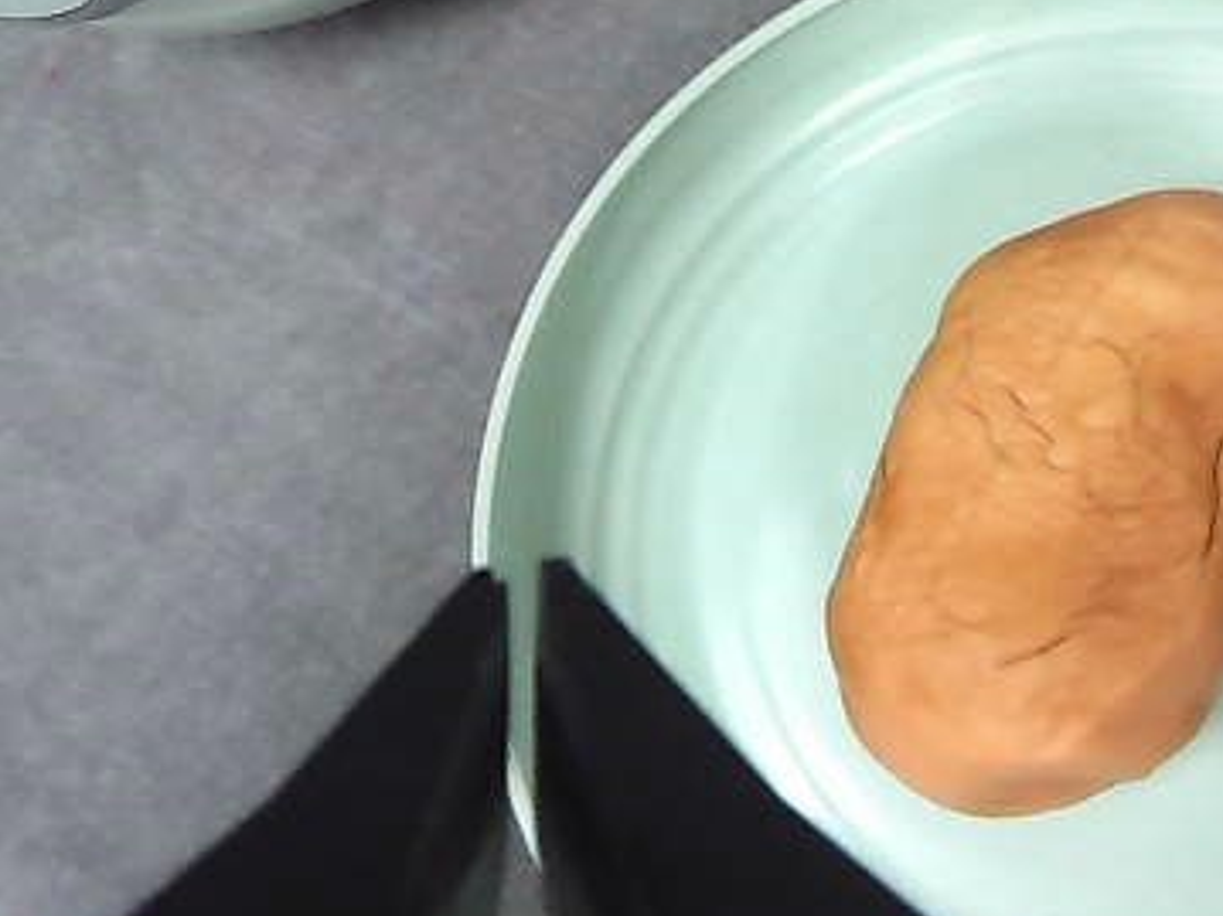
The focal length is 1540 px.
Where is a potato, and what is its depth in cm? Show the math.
Pixel: (1119, 413)
Edges: (964, 807), (1205, 192)
Span in pixels = √((1205 - 964)² + (807 - 192)²) = 661 px
True span ≈ 8.8 cm
Distance = focal length · true span / span in pixels = 1540 · 8.8 / 661 = 20.5 cm
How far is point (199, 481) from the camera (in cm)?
31.2
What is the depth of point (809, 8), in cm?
26.0
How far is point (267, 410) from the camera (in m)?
0.311
